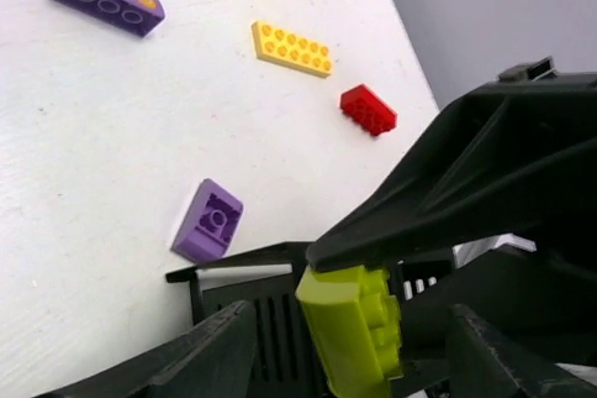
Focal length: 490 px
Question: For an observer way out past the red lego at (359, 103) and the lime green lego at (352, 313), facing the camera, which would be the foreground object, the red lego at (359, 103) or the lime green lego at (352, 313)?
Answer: The red lego

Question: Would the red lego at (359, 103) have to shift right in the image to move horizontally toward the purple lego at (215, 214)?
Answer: No

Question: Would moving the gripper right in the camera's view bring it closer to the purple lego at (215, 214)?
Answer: No

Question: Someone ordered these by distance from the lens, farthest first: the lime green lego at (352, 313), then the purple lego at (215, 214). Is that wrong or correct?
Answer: Wrong

